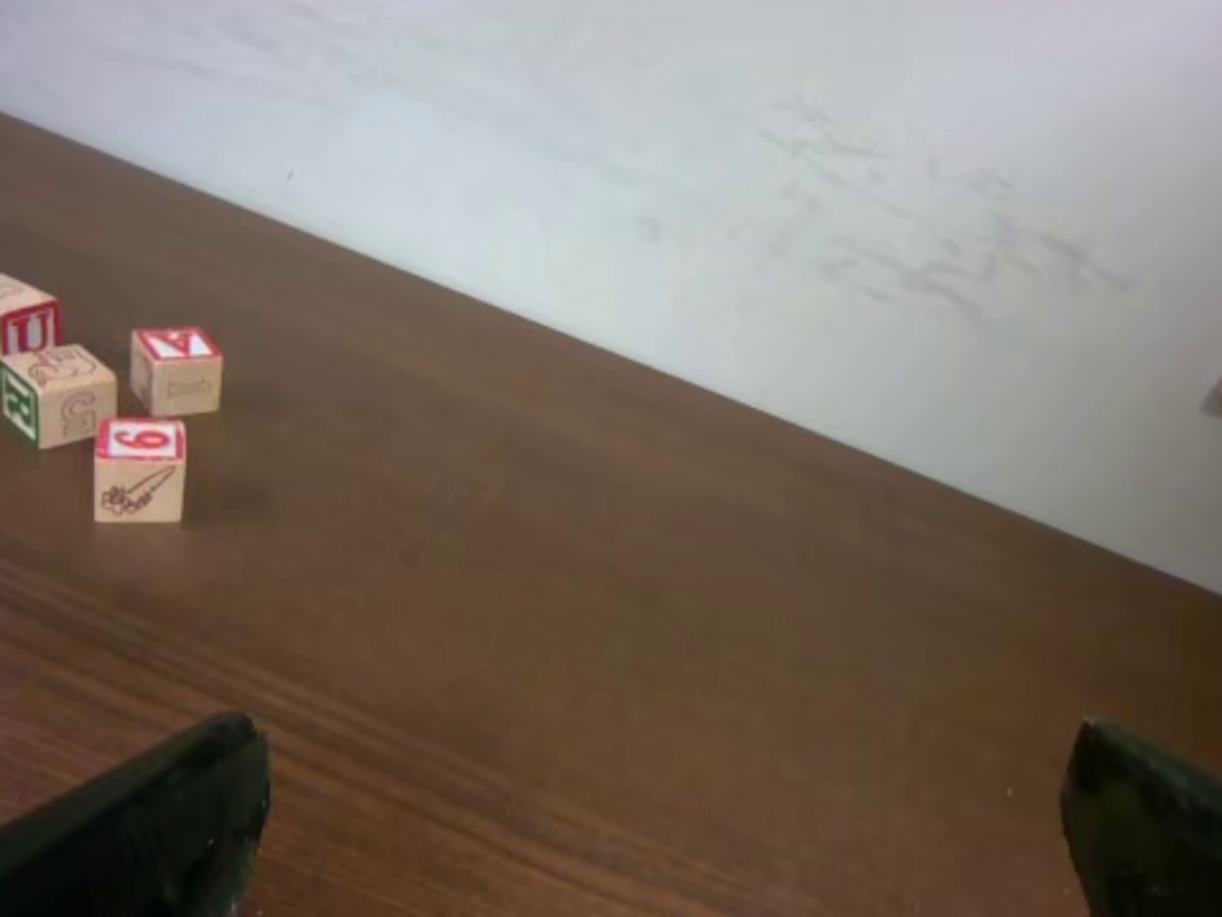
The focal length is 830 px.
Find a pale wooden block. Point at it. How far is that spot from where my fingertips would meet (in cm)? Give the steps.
Where the fingertips would meet: pixel (661, 759), depth ≈ 9.5 cm
Pale wooden block: pixel (54, 380), depth ≈ 33.2 cm
Ahead = object depth − fingertip depth = 33.2 − 9.5 = 23.7 cm
Right of the fingertips ≈ -24.7 cm
Down from the fingertips ≈ -6.5 cm
Distance = √(ahead² + right² + down²) = √(23.7² + (-24.7)² + (-6.5)²) = 34.8 cm
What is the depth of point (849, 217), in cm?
55.6
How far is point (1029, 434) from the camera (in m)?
0.61
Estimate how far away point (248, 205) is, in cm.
62.3
